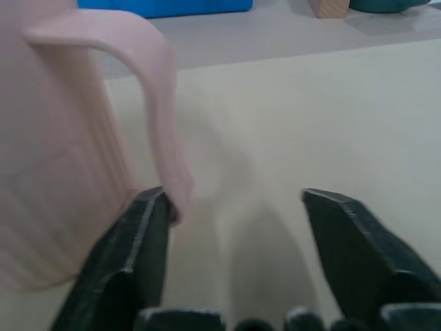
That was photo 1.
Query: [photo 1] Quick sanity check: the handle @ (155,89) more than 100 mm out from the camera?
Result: No.
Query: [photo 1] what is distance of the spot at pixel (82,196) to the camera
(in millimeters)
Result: 84 mm.
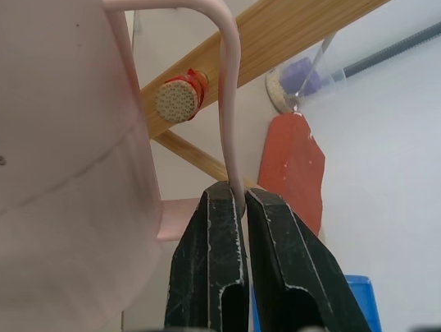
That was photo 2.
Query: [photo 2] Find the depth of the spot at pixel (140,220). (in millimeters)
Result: 99 mm.
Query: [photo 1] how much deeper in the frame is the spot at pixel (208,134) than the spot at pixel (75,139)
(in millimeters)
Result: 88 mm.
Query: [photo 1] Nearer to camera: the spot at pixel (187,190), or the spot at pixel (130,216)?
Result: The spot at pixel (130,216).
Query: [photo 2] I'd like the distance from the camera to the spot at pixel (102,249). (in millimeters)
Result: 93 mm.
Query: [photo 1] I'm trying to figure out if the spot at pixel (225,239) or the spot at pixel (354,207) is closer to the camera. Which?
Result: The spot at pixel (354,207).
